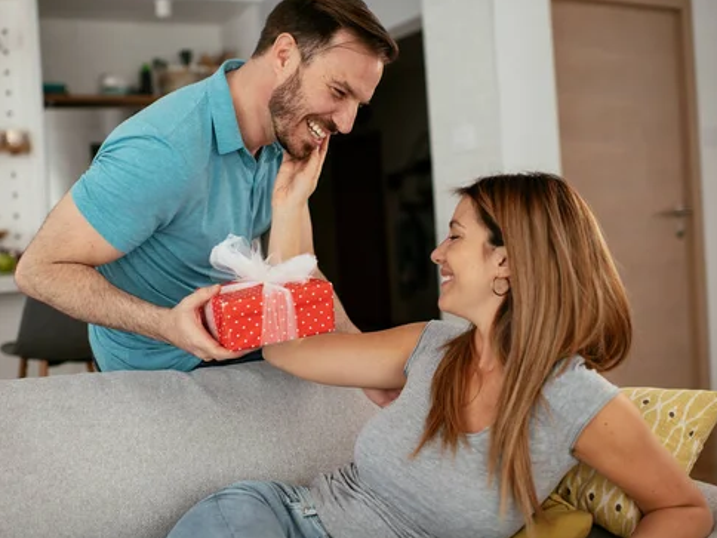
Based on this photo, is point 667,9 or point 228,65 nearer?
point 228,65

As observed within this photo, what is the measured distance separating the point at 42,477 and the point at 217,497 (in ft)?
1.07

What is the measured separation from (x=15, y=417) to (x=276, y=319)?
22.0 inches

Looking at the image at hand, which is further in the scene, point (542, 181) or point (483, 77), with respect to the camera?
point (483, 77)

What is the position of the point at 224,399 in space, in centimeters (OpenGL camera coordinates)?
(-28, -27, -176)

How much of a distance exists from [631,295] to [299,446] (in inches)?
114

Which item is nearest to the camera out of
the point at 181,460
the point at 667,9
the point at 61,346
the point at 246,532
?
the point at 246,532

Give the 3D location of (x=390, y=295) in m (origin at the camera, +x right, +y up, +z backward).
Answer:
(0.29, -0.24, -7.65)

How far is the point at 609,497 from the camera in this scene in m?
1.51

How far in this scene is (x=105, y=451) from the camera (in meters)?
1.60

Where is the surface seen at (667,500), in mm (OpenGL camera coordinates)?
(491, -368, -1371)

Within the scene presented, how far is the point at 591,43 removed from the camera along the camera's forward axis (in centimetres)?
412

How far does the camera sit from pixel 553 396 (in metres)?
1.44

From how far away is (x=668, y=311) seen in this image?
441cm

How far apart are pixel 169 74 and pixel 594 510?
4.92 metres

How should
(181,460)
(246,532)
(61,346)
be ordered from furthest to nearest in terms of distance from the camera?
1. (61,346)
2. (181,460)
3. (246,532)

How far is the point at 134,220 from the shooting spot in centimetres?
155

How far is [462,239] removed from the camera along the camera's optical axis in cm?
158

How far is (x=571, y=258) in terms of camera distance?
1480mm

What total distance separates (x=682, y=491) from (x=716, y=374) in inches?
134

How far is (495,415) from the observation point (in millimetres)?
1468

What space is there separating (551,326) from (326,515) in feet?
1.72
